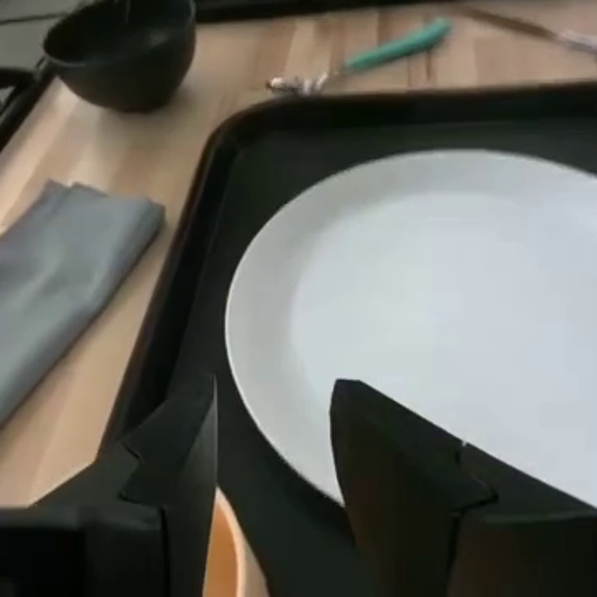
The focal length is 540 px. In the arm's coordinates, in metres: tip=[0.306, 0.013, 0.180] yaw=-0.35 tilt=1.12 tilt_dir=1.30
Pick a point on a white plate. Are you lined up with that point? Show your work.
White plate: at (465, 279)
Where the gripper would land if it went straight down: below the image
Offset right in the image ≈ 0.113 m
Offset up in the image ≈ 0.177 m
Image right, in the arm's axes = (cos(yaw), sin(yaw)) = (cos(-0.35), sin(-0.35)) = (0.939, -0.343)
Image up, in the arm's axes = (-sin(yaw), cos(yaw)) = (0.343, 0.939)
Move = offset right · image right + offset up · image up = 0.113 · (0.939, -0.343) + 0.177 · (0.343, 0.939) = (0.167, 0.127) m
New position = tip + move = (0.306, 0.013) + (0.167, 0.127) = (0.473, 0.140) m
Length of the move = √(0.167² + 0.127²) = 0.210 m
Lined up (within 0.02 m)? 0.210 ≥ 0.02, so no
